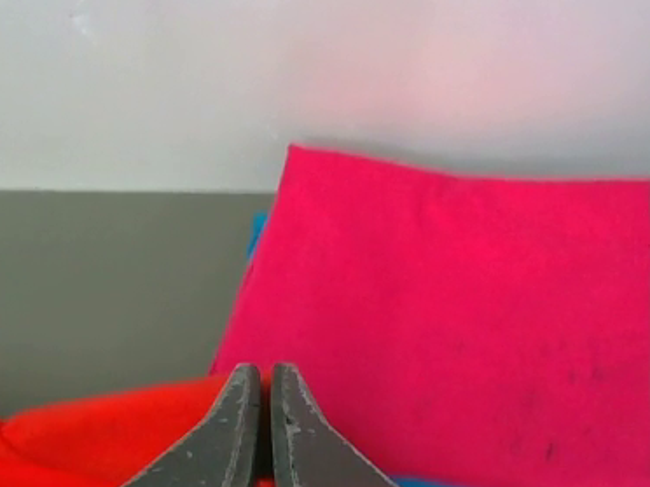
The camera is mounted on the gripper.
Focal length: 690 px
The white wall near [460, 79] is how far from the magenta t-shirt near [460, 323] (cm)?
15.4 cm.

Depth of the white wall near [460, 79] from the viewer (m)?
0.434 m.

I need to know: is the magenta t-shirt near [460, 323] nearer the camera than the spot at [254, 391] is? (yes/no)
No.

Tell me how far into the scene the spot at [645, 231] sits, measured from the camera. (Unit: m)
0.410 m.

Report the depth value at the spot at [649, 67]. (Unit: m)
0.411 m.

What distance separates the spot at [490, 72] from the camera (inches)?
16.8 in.

